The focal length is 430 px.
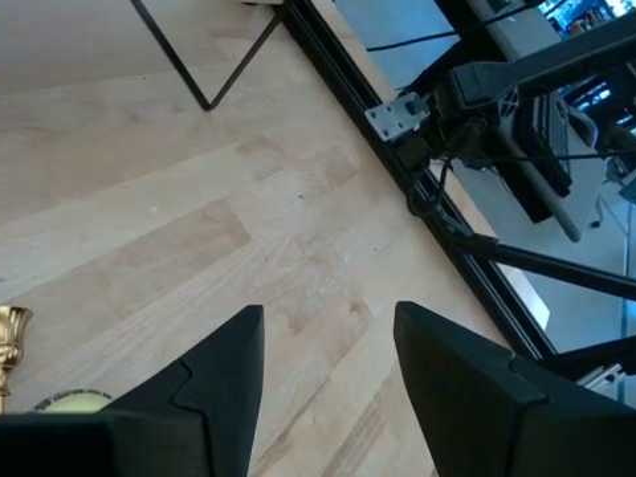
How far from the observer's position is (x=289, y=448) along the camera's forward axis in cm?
32.8

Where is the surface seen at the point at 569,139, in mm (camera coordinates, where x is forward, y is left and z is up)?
(953, -534, 211)

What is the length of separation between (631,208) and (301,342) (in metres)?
4.876

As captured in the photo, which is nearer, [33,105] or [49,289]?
[49,289]

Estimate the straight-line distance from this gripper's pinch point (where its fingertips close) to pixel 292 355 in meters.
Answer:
0.272

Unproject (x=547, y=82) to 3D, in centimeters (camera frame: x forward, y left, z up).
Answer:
(52.5, -27.0, 18.4)

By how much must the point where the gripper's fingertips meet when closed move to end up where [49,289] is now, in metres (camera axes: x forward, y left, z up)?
(0.154, 0.176, -0.013)

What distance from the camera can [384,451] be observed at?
0.389 meters

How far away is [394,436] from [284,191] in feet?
0.864

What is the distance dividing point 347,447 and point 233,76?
347mm

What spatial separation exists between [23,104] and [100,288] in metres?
0.154

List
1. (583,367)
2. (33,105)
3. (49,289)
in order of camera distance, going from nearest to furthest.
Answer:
(49,289)
(33,105)
(583,367)

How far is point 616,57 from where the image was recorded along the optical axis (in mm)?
497

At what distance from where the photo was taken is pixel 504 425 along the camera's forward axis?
0.207ft

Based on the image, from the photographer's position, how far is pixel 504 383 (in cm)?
6.6

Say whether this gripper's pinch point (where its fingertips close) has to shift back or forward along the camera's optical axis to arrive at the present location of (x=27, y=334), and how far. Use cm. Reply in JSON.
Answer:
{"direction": "forward", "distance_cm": 13.5}

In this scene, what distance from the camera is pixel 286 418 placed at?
0.338 m

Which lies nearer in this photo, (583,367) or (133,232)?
(133,232)

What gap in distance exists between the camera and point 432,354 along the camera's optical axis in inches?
3.37

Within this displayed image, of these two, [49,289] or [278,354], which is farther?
[278,354]

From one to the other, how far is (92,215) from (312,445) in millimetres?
248

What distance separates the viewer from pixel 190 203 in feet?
1.202

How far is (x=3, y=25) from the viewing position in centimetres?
32.1

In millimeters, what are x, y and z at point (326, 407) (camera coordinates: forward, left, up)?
(368, -7, -145)

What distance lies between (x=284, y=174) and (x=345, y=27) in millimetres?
362

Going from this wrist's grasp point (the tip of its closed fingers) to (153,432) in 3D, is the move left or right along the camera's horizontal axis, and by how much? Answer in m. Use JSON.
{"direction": "left", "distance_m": 0.019}

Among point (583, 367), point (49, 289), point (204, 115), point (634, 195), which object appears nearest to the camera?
point (49, 289)
